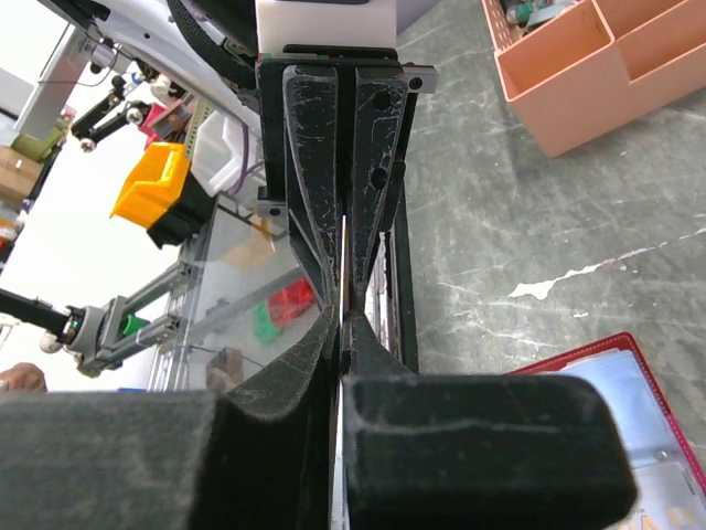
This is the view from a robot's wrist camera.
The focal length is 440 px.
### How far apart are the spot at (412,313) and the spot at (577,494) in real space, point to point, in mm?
It comes to 428 mm.

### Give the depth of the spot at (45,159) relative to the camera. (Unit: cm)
That's 263.7 cm.

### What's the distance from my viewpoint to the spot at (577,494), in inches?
About 1.1 in.

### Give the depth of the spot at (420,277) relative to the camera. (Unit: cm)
Depth: 46.4 cm.

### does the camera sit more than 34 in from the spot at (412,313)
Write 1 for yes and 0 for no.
0

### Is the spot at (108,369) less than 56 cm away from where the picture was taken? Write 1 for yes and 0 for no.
0

